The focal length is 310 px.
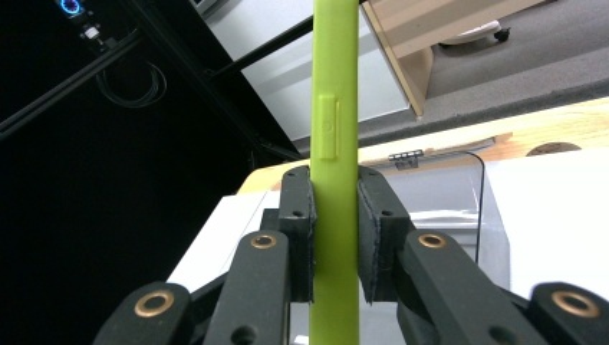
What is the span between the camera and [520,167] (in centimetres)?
31.3

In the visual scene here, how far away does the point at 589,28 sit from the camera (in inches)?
51.70

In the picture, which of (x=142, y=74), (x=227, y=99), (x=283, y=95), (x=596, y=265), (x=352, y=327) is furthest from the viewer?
(x=283, y=95)

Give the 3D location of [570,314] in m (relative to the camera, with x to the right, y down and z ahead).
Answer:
(0.045, 0.024, 0.052)

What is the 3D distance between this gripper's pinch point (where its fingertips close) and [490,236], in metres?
0.153

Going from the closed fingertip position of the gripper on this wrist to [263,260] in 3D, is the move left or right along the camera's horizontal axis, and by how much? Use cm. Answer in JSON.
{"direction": "left", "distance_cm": 1.7}

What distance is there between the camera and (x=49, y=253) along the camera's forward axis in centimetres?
107.7

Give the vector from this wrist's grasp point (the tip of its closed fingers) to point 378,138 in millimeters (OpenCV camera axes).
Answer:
(375, -178, 1491)

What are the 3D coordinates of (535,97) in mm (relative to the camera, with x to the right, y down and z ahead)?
(907, -294, 1213)

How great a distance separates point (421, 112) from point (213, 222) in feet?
4.139

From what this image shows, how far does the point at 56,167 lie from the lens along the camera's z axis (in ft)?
3.636

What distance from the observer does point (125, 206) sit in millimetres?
1275

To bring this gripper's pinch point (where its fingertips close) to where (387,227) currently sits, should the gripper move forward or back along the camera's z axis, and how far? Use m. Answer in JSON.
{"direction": "back", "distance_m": 0.035}

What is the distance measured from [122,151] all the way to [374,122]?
3.869ft

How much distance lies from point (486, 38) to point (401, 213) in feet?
6.678

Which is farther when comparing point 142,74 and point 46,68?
point 142,74

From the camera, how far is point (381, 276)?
0.080m

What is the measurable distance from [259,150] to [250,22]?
61.7cm

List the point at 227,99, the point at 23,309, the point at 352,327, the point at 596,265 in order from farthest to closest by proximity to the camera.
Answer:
the point at 227,99
the point at 23,309
the point at 596,265
the point at 352,327

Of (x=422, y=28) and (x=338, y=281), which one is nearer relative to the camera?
(x=338, y=281)

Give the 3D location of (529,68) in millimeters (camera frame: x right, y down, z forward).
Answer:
(978, -450, 1341)

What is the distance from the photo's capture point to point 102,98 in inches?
49.16

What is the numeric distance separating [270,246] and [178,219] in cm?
149.5

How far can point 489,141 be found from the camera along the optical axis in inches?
9.70

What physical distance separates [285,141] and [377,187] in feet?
5.123

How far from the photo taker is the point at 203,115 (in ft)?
5.060
